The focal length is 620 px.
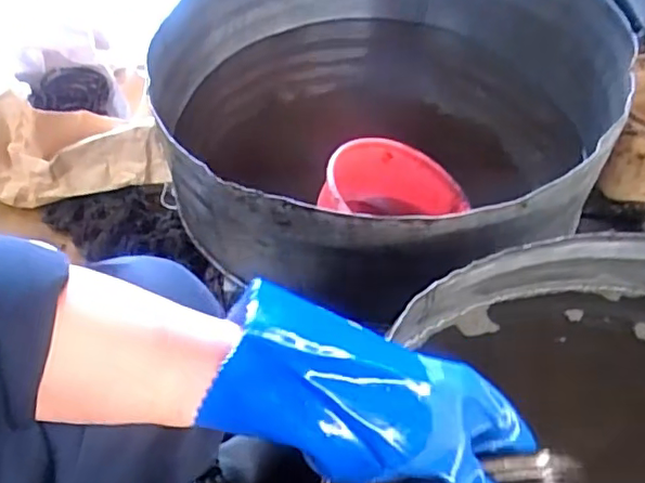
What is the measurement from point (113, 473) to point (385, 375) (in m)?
0.211

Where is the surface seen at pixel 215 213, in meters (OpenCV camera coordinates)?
(-0.121, -0.031, 0.684)

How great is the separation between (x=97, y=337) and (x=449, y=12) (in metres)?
0.831

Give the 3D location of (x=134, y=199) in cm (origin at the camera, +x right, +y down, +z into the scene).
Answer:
(-31.7, -7.1, 101.4)

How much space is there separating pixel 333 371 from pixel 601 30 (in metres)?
0.684

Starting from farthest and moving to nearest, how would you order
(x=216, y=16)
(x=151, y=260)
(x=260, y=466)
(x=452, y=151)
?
1. (x=452, y=151)
2. (x=216, y=16)
3. (x=260, y=466)
4. (x=151, y=260)

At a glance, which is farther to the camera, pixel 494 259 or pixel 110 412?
pixel 494 259

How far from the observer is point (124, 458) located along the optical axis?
41.9cm

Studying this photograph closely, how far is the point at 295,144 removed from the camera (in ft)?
3.877

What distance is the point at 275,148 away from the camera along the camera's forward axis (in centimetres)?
118.8

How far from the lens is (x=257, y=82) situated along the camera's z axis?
1.099 metres

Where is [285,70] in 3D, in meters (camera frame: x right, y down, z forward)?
(-0.067, -0.302, 1.085)

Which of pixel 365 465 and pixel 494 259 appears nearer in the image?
pixel 365 465

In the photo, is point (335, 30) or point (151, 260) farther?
point (335, 30)

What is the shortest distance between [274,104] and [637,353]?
2.437 feet

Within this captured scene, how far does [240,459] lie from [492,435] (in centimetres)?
46.6

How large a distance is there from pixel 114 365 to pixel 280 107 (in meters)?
0.861

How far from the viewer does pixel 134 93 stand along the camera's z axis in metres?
1.195

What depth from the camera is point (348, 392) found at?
336mm

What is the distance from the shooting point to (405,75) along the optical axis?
1.107 meters

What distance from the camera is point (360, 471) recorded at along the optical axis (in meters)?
0.359

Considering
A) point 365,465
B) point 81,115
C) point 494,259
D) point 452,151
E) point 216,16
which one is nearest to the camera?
point 365,465

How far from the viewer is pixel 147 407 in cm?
35.5
